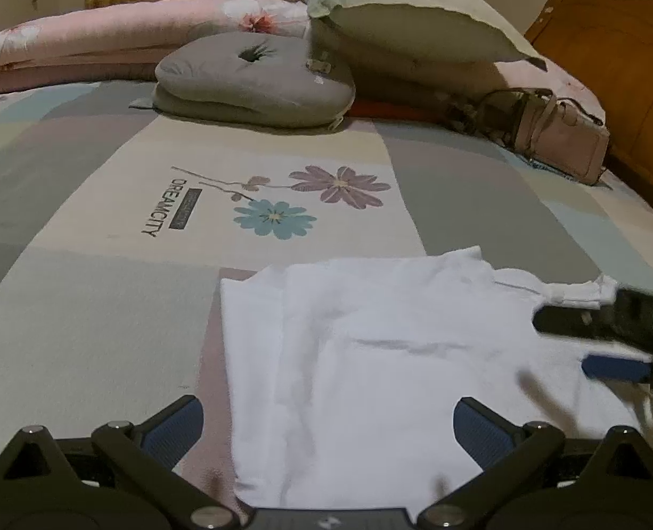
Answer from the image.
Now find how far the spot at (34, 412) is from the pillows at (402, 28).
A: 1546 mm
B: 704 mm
B
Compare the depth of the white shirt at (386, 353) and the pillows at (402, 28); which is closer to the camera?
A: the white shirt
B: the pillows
A
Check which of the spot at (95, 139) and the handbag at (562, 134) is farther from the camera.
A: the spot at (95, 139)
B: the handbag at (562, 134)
B
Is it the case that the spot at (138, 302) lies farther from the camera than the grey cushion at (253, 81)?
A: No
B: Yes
A
